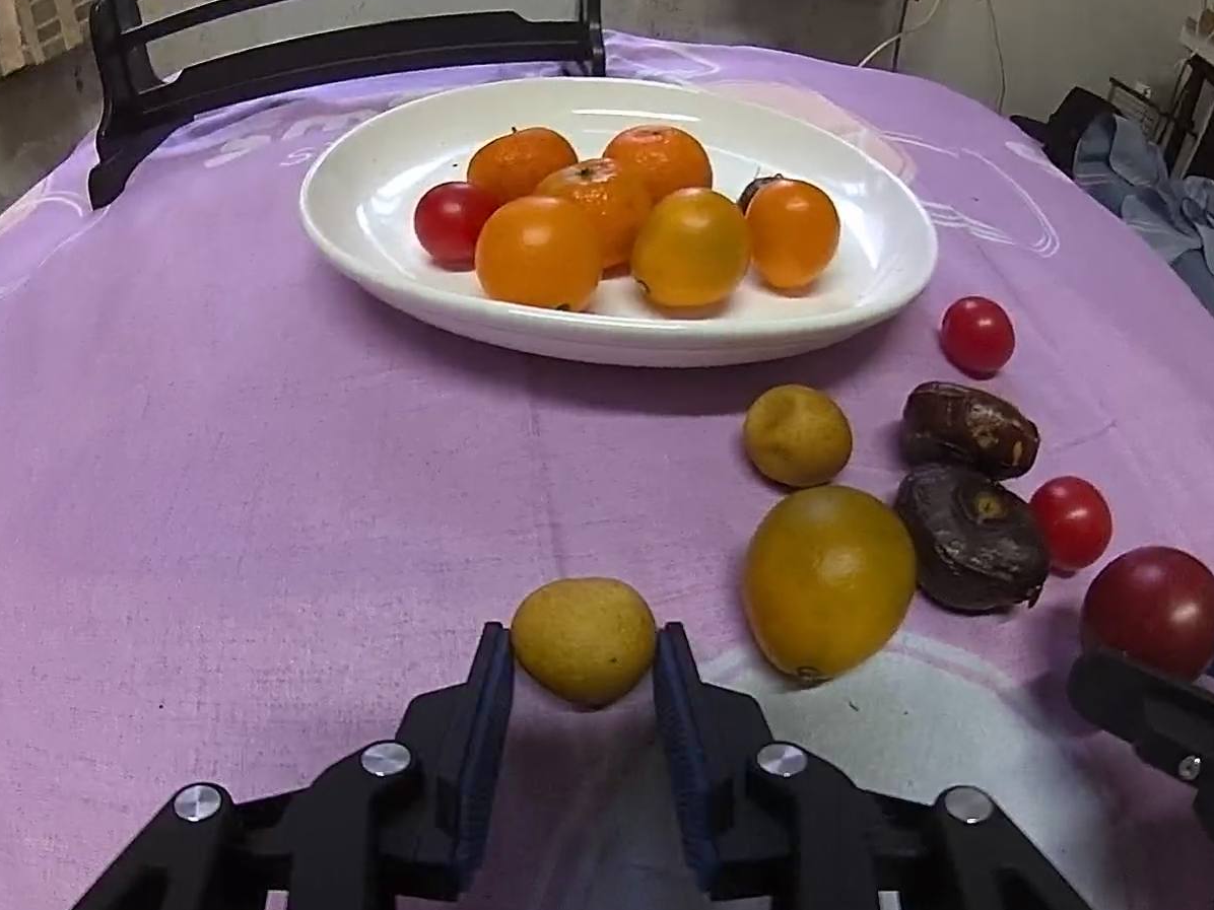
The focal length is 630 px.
> In Hebrew reading order, which of the small yellow fruit @ (587, 634) or the red tomato @ (975, 332) would be read first?
1) the small yellow fruit 2) the red tomato
2
> Which side of the small yellow fruit @ (587, 634), left or right from the camera's view, is nearer to the red tomato @ (975, 332) for a hand to reach in?
1) left 2) right
2
> Turn the image a quarter turn anticlockwise: which of the small yellow fruit @ (587, 634) or the red tomato @ (975, 332) is then nearer the left-hand edge?
1) the small yellow fruit 2) the red tomato
2
